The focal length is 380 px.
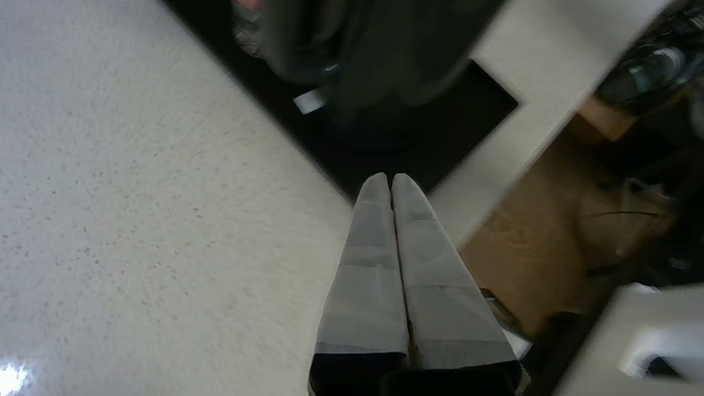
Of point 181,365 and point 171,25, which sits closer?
point 181,365

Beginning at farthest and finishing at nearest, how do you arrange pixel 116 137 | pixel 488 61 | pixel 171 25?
pixel 488 61
pixel 171 25
pixel 116 137

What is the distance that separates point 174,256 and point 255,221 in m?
0.07

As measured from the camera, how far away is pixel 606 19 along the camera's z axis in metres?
0.58

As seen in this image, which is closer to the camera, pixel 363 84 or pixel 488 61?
pixel 363 84

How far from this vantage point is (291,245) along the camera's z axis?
1.167ft

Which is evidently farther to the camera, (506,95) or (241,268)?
(506,95)

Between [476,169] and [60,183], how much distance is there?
0.41 meters

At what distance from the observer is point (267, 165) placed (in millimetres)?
385

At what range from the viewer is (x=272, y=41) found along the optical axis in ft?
0.85

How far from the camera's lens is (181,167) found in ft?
1.20

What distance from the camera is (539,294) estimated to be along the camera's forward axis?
127.5 centimetres

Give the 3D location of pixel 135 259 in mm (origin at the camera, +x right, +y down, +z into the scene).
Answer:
(-182, 52, 323)

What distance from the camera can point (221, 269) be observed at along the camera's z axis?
0.33 m

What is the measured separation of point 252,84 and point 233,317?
240mm

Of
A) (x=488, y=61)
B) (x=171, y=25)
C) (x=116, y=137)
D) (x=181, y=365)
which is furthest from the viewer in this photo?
(x=488, y=61)

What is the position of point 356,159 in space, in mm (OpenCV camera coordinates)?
(5, -40, 399)

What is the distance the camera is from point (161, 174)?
1.175 ft

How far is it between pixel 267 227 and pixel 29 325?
7.53 inches

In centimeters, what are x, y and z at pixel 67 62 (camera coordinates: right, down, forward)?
(-28.5, -13.6, 39.0)

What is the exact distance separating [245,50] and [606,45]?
1.672ft

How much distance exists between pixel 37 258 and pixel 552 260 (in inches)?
55.41

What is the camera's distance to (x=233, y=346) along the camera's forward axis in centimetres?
31.1
